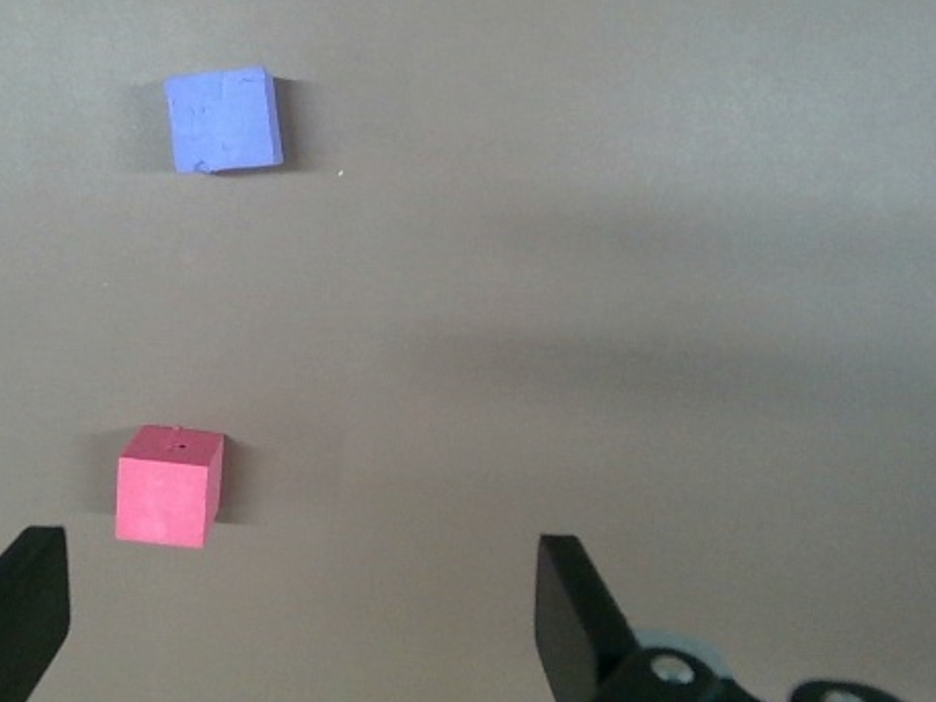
Question: With x growing to the right, is centre_x minus the purple cube seen at (224, 120)'s x greater than zero?
Answer: yes

Question: Would the test x > width / 2 evaluate to true for the purple cube seen at (224, 120)?
Answer: no

